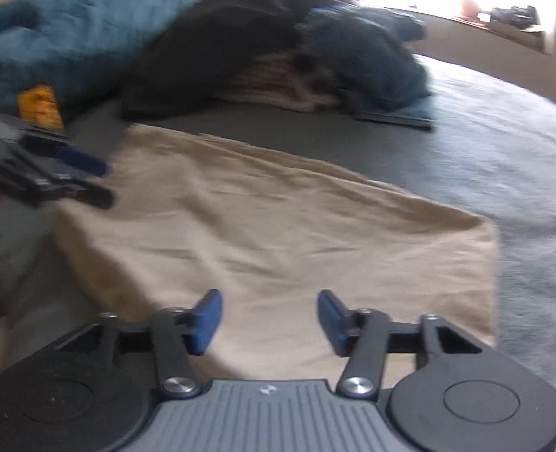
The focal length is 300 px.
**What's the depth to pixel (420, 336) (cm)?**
7.8 centimeters

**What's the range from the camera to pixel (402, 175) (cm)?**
33.7 centimeters

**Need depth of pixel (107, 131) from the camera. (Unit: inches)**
20.0 inches

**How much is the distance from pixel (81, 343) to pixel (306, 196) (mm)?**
250 millimeters

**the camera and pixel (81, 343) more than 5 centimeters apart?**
yep

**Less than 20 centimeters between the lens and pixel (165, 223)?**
nope

